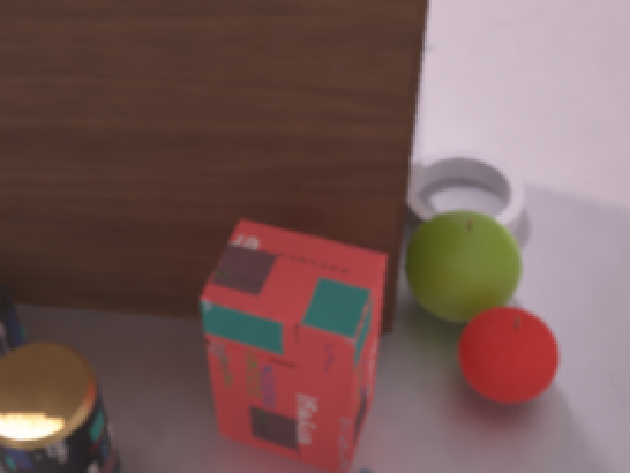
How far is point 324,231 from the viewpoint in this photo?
61.7 centimetres

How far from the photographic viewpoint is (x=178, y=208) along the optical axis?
612 mm

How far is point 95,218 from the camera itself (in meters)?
0.626

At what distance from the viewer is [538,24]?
958 millimetres

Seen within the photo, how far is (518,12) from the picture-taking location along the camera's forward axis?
971 mm

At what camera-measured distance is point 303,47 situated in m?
0.504

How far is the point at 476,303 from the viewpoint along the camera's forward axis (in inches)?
26.09

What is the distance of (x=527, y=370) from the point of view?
0.622 meters
